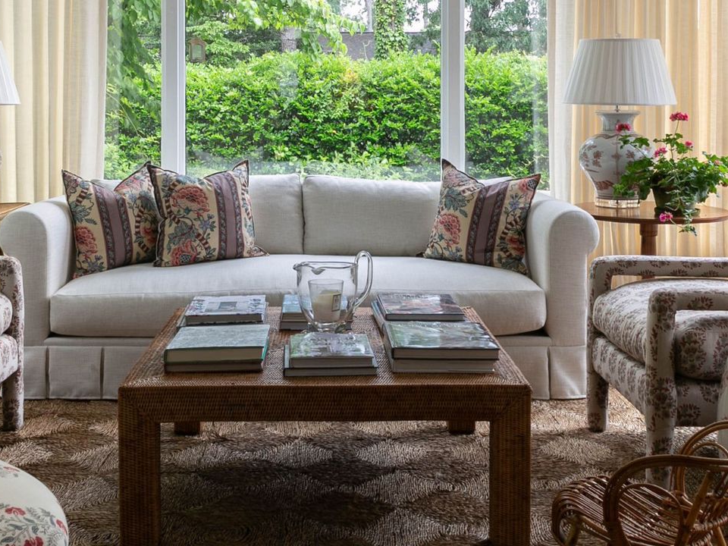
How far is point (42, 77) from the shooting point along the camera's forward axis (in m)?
4.55

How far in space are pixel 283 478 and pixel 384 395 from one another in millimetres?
693

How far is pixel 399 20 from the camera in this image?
470 cm

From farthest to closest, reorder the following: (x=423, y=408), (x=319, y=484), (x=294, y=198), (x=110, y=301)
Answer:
(x=294, y=198) > (x=110, y=301) > (x=319, y=484) > (x=423, y=408)

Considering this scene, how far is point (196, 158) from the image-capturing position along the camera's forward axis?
15.5ft

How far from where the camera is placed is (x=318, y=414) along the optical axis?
208cm

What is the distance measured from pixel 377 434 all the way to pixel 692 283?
1.14 m

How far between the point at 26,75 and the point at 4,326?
6.65 ft

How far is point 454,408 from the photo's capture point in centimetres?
208

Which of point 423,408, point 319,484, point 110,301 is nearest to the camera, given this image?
point 423,408

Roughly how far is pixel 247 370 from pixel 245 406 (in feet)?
0.45

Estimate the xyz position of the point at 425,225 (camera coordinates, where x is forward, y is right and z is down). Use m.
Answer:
(4.02, 0.27, -0.21)

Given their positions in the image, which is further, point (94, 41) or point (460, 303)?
point (94, 41)

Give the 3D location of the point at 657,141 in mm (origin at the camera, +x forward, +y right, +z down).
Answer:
(3865, 1211, -543)

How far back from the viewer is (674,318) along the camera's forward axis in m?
2.46

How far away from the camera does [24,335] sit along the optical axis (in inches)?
132

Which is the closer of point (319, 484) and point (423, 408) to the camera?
point (423, 408)

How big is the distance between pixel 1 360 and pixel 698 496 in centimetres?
219

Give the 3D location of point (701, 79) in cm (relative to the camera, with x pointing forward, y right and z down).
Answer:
(470, 169, -97)

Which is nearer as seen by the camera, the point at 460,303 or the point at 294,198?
the point at 460,303

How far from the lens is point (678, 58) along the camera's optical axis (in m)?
4.65

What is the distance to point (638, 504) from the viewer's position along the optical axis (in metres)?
1.69

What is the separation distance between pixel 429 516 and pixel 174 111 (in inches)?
116
